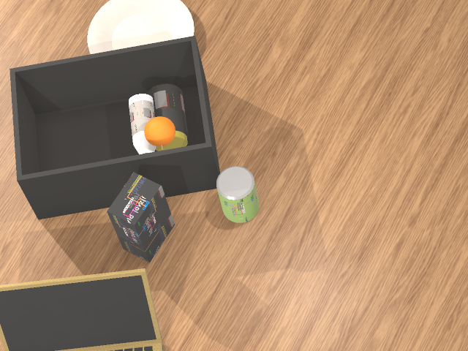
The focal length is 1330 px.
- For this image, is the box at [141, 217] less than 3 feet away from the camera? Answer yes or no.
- no
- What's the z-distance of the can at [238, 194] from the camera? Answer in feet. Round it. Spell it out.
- eight feet
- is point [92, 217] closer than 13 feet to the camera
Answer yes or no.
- yes
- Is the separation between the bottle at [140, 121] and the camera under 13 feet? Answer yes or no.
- yes
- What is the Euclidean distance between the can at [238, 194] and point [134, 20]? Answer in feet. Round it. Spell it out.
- two feet
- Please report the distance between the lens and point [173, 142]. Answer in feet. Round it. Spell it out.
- nine feet
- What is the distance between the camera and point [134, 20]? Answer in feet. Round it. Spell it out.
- ten feet
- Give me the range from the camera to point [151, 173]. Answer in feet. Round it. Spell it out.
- nine feet
